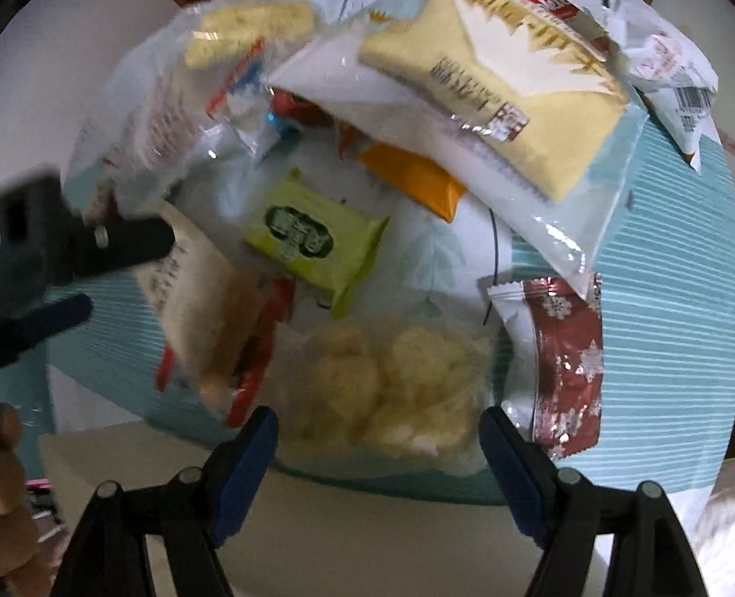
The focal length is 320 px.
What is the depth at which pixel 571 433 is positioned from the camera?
108 mm

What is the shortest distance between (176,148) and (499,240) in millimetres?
178

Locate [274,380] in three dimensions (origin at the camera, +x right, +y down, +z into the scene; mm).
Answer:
(-44, 38, 142)

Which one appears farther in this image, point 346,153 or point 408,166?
point 346,153

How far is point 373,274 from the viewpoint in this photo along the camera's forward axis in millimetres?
143

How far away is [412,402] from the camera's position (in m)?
0.110

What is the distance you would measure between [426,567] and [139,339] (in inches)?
8.60

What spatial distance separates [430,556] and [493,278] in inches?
4.49

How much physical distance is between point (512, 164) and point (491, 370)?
85 millimetres

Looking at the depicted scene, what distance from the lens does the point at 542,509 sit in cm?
5.7

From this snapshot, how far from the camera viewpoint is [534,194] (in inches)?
4.11

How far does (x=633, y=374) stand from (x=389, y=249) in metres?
0.134

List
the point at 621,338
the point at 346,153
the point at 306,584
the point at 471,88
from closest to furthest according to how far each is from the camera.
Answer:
the point at 306,584 → the point at 471,88 → the point at 621,338 → the point at 346,153

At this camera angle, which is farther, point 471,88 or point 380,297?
point 380,297

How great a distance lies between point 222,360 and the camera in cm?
13.2

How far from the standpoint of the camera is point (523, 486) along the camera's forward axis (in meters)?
0.068

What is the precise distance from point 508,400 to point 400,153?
113 mm

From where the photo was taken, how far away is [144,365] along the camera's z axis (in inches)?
7.09

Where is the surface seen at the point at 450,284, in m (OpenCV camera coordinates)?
(0.036, -0.006, 0.134)

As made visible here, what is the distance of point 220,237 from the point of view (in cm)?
16.5

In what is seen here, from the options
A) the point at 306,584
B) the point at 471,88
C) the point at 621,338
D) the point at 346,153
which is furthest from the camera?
the point at 346,153

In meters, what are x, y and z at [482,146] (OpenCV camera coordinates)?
(0.042, -0.058, 0.104)

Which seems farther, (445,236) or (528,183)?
(445,236)
